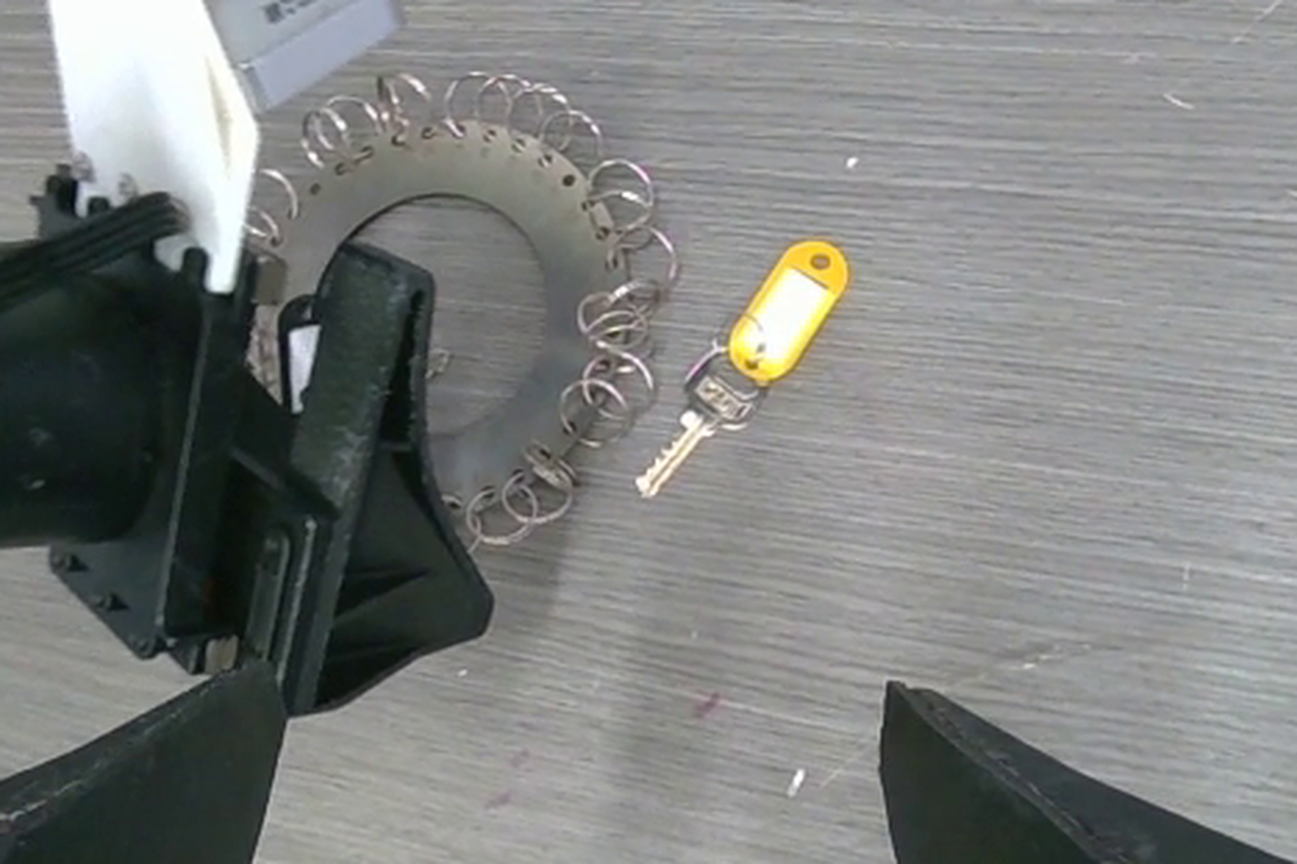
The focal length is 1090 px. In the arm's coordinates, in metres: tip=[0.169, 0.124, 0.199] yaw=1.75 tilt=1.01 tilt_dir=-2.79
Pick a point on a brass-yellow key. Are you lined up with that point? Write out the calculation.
Brass-yellow key: at (776, 329)
Going straight down, the gripper lands at: (743, 711)
Error right in the image ≈ 0.012 m
Error up in the image ≈ 0.118 m
Image right, in the arm's axes = (cos(yaw), sin(yaw)) = (cos(1.75), sin(1.75)) = (-0.178, 0.984)
Image up, in the arm's axes = (-sin(yaw), cos(yaw)) = (-0.984, -0.178)
Move = error right * image right + error up * image up = 0.012 * (-0.178, 0.984) + 0.118 * (-0.984, -0.178) = (-0.118, -0.009) m
New position = tip + move = (0.169, 0.124) + (-0.118, -0.009) = (0.051, 0.115) m
Length of the move = sqrt((-0.118)^2 + (-0.009)^2) = 0.118 m
Lined up (within 0.02 m)? 0.118 >= 0.02, so no
